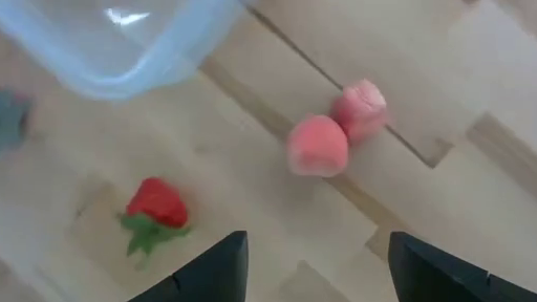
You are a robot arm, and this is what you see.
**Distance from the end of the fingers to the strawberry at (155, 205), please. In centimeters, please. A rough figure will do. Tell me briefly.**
Right now, the strawberry at (155, 205) is 12 cm from the gripper tips.

